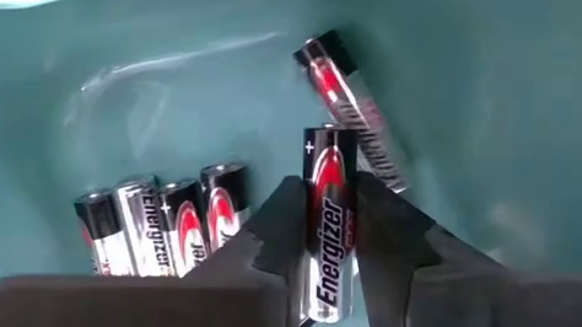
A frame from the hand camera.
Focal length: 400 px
> L/R offset to the bin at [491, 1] from the tips (centimetres)? Leave out the unit. Use signs: + is right.
5
> how far forward must the claw go to be level with the bin
[centimetres] Leave out the unit.
2
> The silvery battery at [143, 216]: lateral and vertical shift needed to align the TCP (centimetres)? Leave out the unit. Use signs: + is right and down.
[-5, 1]
> Please tell me how far I should go up or down in the tool frame to center on the bin. [centimetres] Leave out the unit. Count down as positive.
-5
